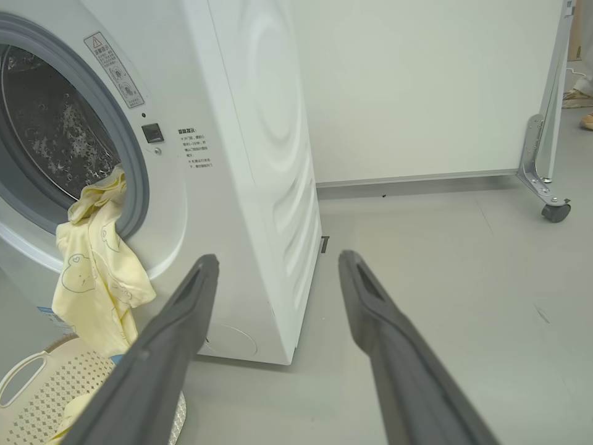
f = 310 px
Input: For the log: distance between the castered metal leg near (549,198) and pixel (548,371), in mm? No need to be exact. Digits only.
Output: 508
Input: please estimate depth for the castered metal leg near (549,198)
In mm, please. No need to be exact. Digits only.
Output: 826
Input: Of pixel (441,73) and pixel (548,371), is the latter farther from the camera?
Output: No.
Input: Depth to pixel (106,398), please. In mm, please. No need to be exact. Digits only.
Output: 56
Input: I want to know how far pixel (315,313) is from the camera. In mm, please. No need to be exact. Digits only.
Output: 687
